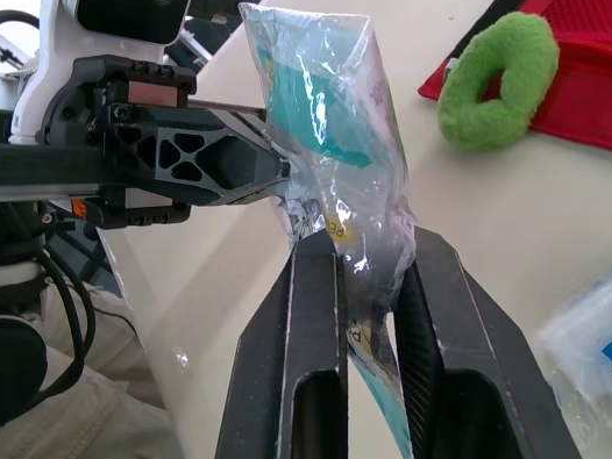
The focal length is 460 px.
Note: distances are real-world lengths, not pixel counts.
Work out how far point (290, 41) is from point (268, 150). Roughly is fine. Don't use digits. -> fifty-two millimetres
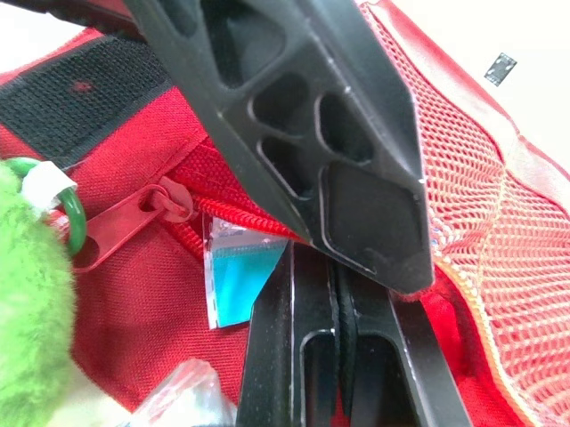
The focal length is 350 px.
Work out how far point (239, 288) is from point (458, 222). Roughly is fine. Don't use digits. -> sixty-one millimetres
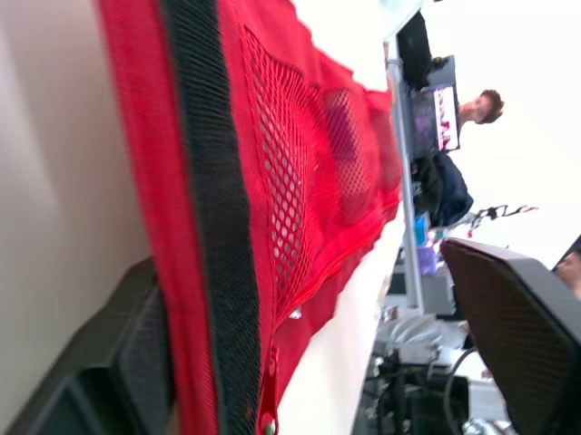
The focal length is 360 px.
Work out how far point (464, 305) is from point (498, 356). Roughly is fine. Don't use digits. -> nineteen millimetres
